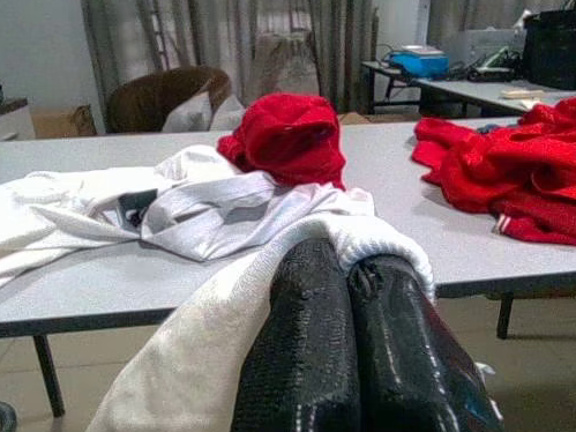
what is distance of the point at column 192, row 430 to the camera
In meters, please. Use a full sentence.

The point at column 192, row 430 has a depth from the camera of 0.112 meters.

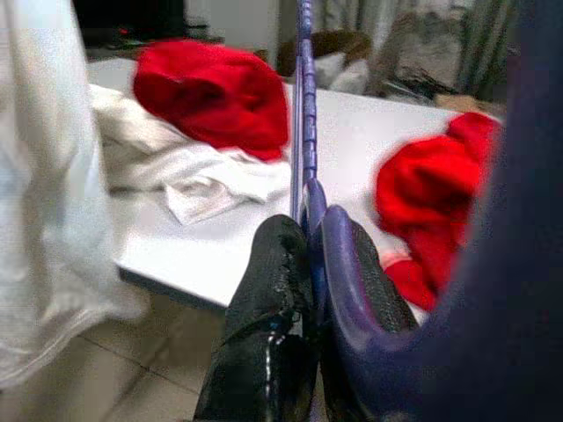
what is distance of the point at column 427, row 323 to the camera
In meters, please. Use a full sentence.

The point at column 427, row 323 has a depth from the camera of 0.059 meters.

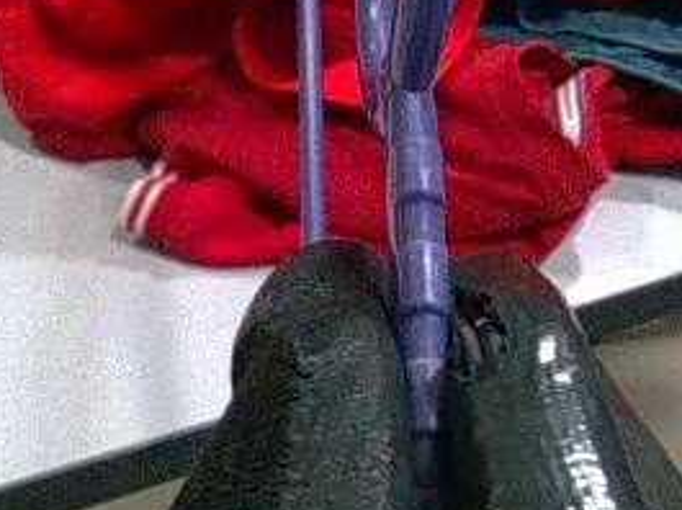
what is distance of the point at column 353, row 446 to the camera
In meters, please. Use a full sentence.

The point at column 353, row 446 has a depth from the camera of 0.065 meters.

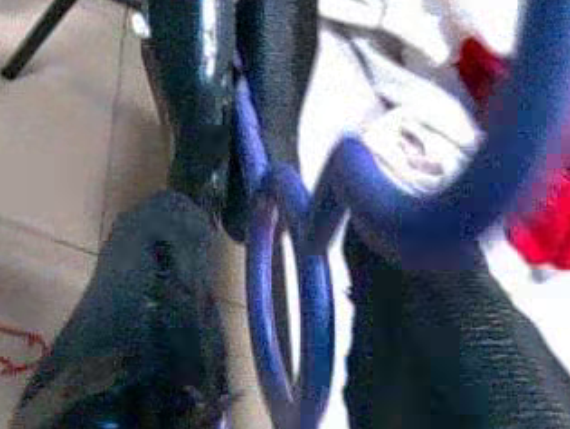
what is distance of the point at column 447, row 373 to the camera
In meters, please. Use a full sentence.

The point at column 447, row 373 has a depth from the camera of 0.065 meters.

